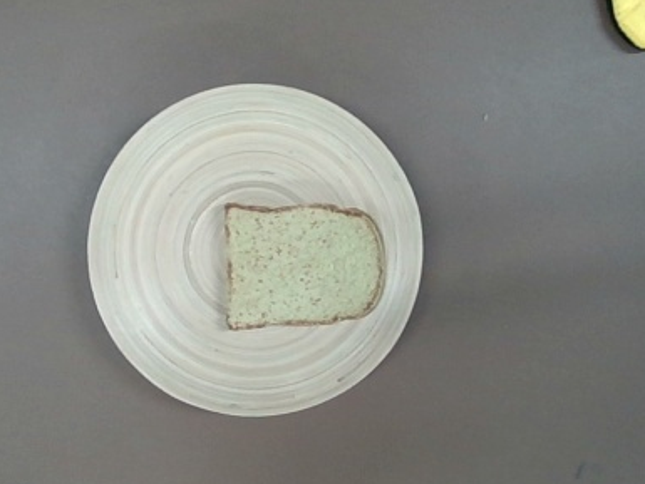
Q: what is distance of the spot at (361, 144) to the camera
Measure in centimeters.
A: 60.2 centimeters
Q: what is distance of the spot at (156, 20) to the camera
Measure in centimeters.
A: 59.6 centimeters
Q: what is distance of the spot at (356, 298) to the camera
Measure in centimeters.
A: 60.1 centimeters
